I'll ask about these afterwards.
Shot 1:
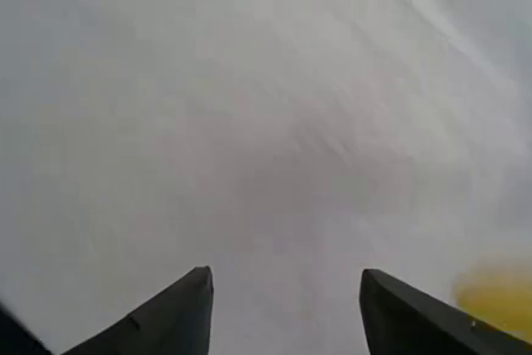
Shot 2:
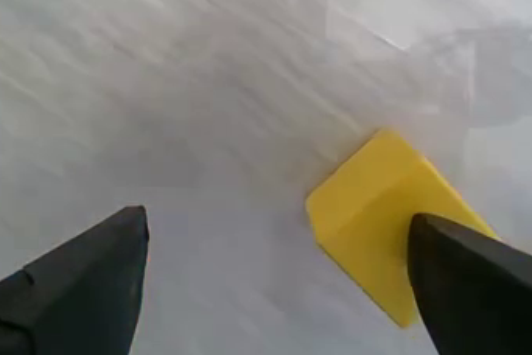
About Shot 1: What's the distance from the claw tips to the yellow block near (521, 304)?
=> Approximately 0.161 m.
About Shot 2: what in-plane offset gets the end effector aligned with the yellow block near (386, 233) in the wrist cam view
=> Right: 0.022 m, down: 0.000 m.
